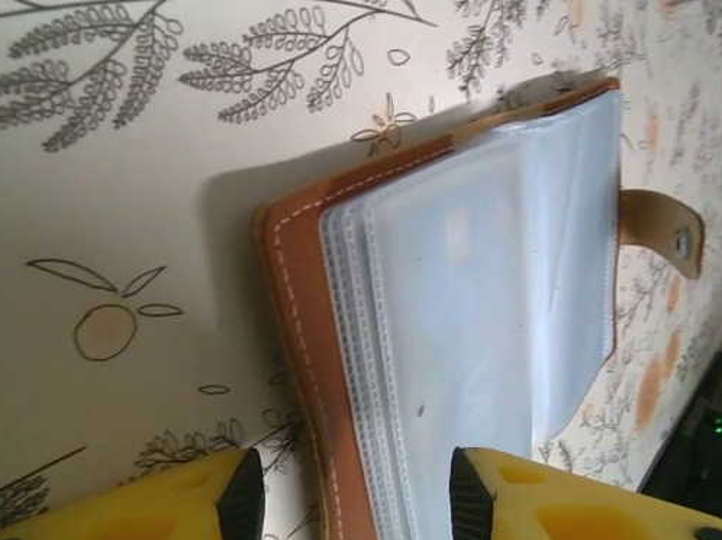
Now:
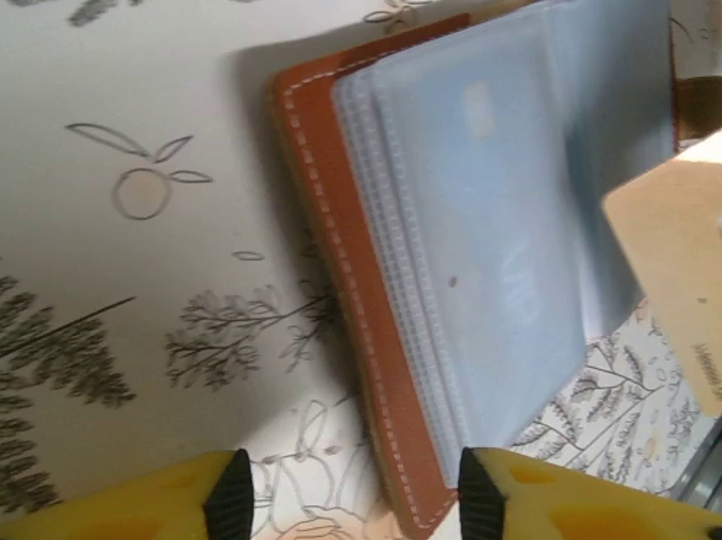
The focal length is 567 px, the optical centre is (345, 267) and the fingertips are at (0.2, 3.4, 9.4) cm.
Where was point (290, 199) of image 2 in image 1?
[262, 328]
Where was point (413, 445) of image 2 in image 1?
out of view
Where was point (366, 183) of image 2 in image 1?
[344, 314]
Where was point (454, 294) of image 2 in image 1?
[420, 423]
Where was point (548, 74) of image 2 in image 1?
[520, 199]
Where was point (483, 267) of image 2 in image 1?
[448, 391]
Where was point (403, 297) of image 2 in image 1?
[370, 428]
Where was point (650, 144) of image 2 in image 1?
[598, 252]
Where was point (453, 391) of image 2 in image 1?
[412, 522]
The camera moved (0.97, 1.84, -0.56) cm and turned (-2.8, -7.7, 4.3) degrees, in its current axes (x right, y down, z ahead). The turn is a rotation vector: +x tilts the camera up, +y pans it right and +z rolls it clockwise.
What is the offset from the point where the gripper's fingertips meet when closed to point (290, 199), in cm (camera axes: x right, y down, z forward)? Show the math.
In image 1: (262, 328)
Lens distortion: small
Corrected for the turn = (262, 328) rotated by (2.8, 7.7, -4.3) degrees = (343, 303)
Shift in y = 303 - 199 = 104 px
Pixels from centre = 303 - 267 = 36 px
Depth = (focal length · move down - pixels from centre · move ahead) / shift = (567 · 1.84 - 36 · (-0.56)) / 104 = (1043.28 - (-20.16)) / 104 = 1063.44 / 104 = 10.2 cm
Right of the camera = (x - centre x) · depth / focal length = (290 - 345) · 10.2 / 567 = -1.0 cm
Down from the camera = (y - centre y) · depth / focal length = (199 - 267) · 10.2 / 567 = -1.2 cm
Offset = (right, down, depth) - fingertips = (-1.0, -1.2, 10.2) - (0.2, 3.4, 9.4) = (-1.2, -4.6, 0.8) cm
Would closing now pinch that exact spot? no
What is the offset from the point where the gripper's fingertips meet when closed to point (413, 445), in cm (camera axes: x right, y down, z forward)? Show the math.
In image 1: out of view, so can't triangulate
Depth ≈ 11.9 cm
Right of the camera = (x - centre x) · depth / focal length = (413 - 345) · 11.9 / 567 = 1.4 cm
Down from the camera = (y - centre y) · depth / focal length = (445 - 267) · 11.9 / 567 = 3.7 cm
Offset = (right, down, depth) - fingertips = (1.4, 3.7, 11.9) - (0.2, 3.4, 9.4) = (1.2, 0.3, 2.5) cm
Would closing now pinch that exact spot? no
